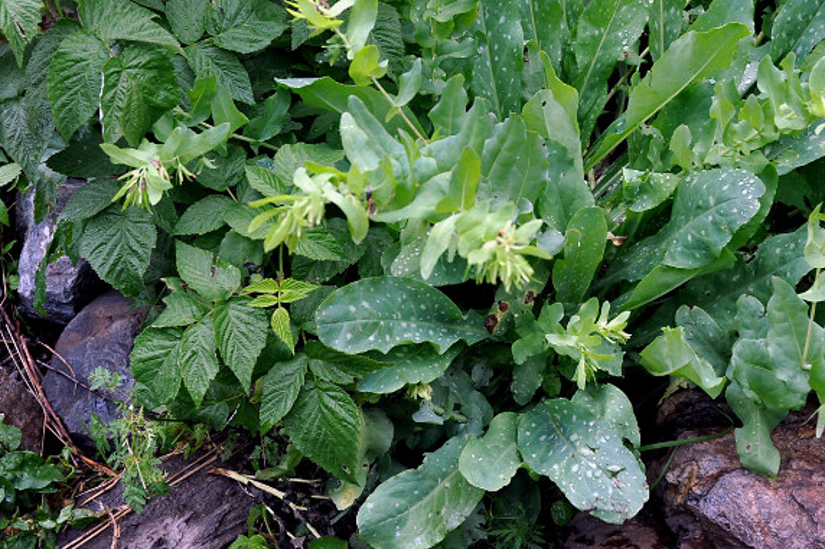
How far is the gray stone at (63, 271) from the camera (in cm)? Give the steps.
Edges: (33, 195), (54, 323)
Actual size ≈ 10.8 cm
Size in the image = √((54 − 33)² + (323 − 195)²) = 130 px
Focal length ≈ 1210 px
Depth = focal length × actual size / size in the image = 1210 × 10.8 / 130 = 100.5 cm
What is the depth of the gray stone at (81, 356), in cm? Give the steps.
Edges: (130, 300), (59, 419)
Actual size ≈ 11.1 cm
Size in the image = √((130 − 59)² + (419 − 300)²) = 139 px
Depth = focal length × actual size / size in the image = 1210 × 11.1 / 139 = 96.6 cm
